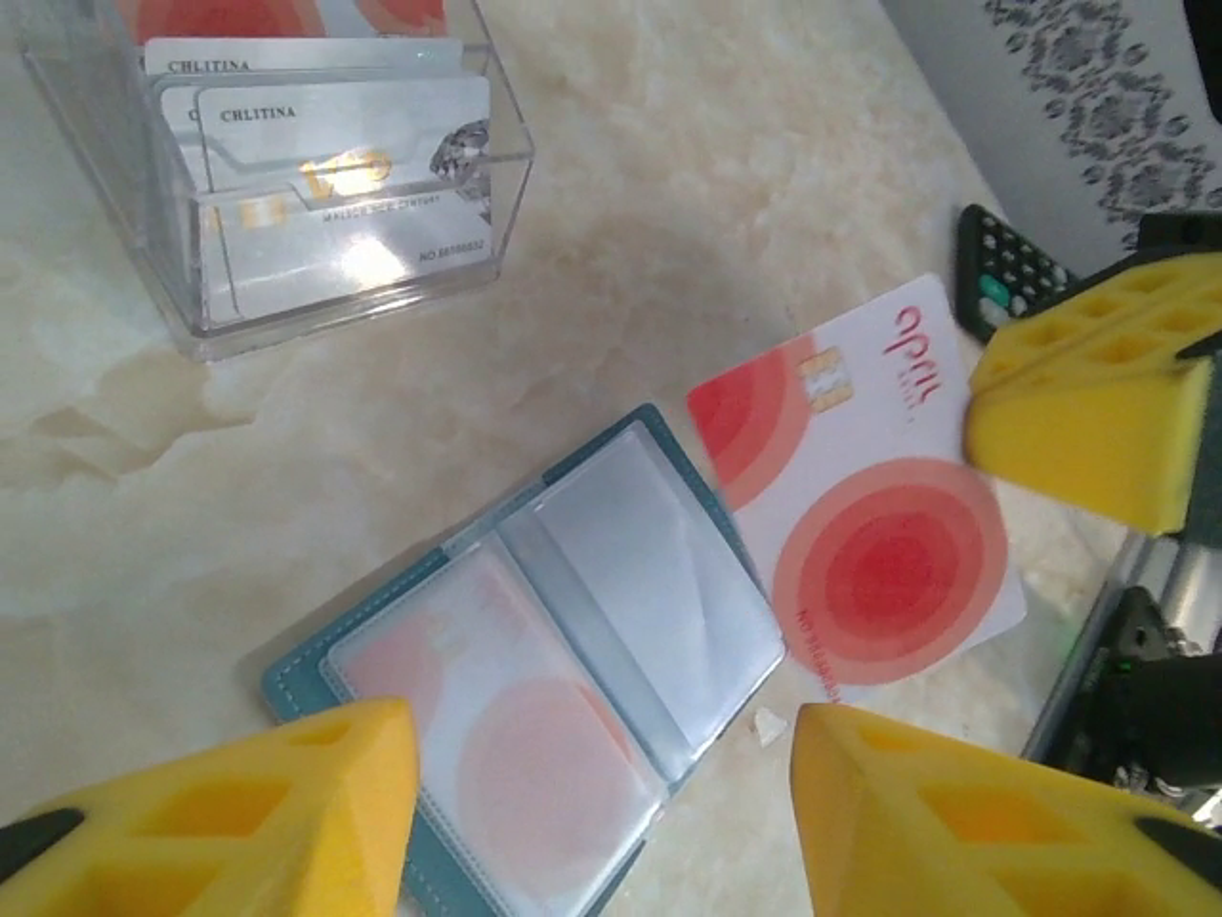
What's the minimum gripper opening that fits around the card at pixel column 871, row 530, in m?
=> 0.048
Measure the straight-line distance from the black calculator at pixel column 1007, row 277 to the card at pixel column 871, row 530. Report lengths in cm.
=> 40.1
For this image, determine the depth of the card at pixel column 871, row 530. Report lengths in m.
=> 0.156
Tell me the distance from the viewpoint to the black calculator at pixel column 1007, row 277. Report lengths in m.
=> 0.474
